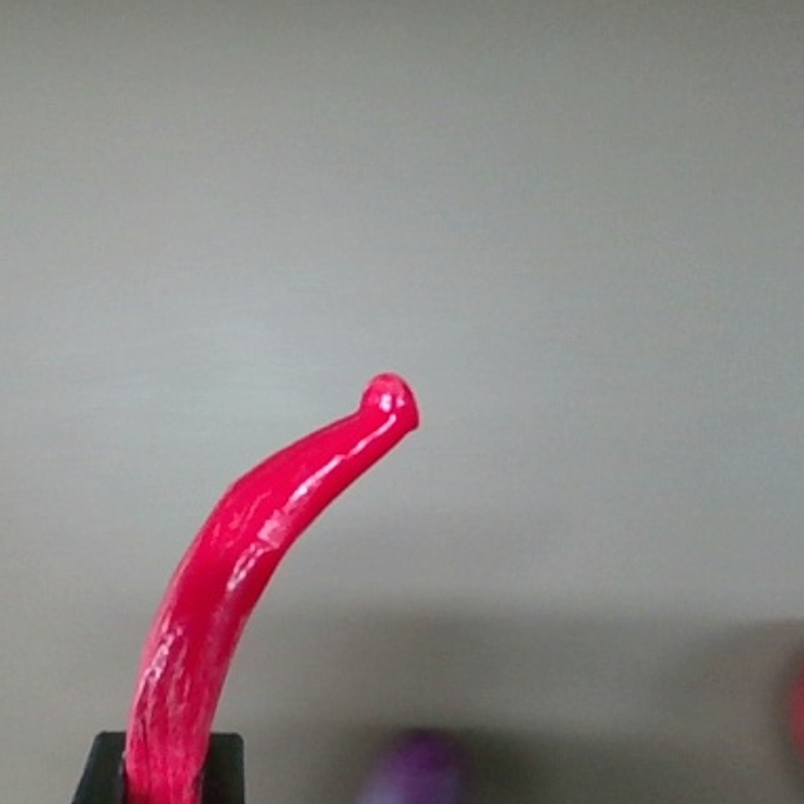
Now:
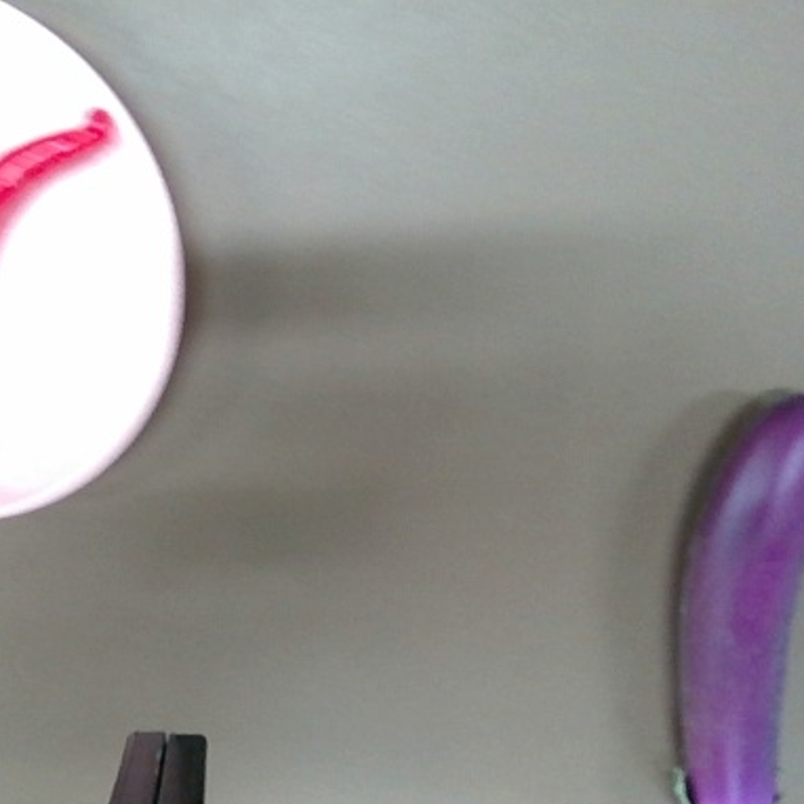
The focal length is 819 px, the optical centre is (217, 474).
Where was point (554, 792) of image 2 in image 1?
out of view
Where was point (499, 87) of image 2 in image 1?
[151, 444]
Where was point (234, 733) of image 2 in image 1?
out of view
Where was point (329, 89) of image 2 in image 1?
[19, 434]
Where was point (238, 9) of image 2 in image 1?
out of view
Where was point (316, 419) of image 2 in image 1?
out of view
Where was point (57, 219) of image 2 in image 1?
out of view
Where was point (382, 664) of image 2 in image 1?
out of view
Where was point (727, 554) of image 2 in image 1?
out of view
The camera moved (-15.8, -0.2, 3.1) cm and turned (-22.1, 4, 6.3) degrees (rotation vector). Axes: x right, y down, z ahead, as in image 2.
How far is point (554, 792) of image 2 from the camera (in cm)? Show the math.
In image 1: out of view, so can't triangulate
Depth ≈ 39.4 cm
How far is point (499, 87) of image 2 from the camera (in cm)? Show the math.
In image 1: (151, 444)
Lens distortion: small
With the camera's turn undone = (151, 444) rotated by (22.1, -4, -6.3) degrees = (61, 117)
Shift in x = 61 - 499 = -438 px
Pixels from centre = 61 - 217 = -156 px
Depth = (focal length · move right - pixels from centre · move ahead) / shift = (819 · (-15.8) - (-156) · 3.1) / (-438) = (-12940.2 - (-483.6)) / (-438) = -12456.6 / (-438) = 28.4 cm
